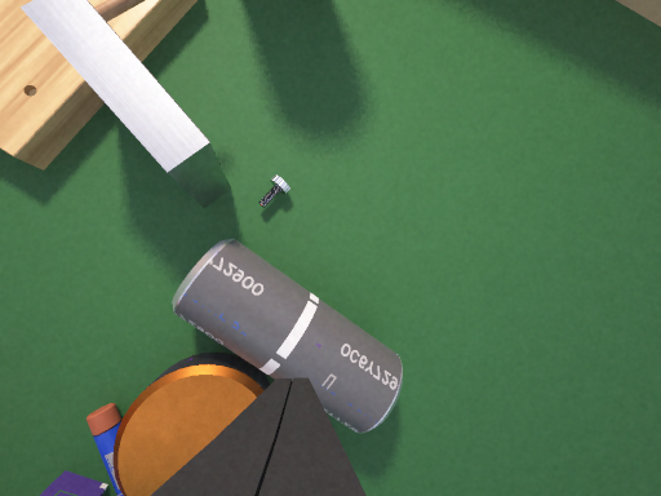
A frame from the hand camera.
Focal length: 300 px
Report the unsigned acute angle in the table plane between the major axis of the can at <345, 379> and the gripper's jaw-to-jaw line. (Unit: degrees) 36
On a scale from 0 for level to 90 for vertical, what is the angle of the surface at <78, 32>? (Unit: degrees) 0
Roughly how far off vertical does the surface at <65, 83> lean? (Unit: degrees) 90
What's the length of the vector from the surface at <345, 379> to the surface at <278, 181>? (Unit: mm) 129
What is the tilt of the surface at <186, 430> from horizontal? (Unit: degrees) 0
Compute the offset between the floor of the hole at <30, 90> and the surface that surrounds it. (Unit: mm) 4
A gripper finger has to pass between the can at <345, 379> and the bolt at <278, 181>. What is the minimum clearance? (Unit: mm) 32
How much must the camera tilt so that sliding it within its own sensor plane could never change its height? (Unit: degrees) 12
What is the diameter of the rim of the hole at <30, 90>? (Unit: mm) 6
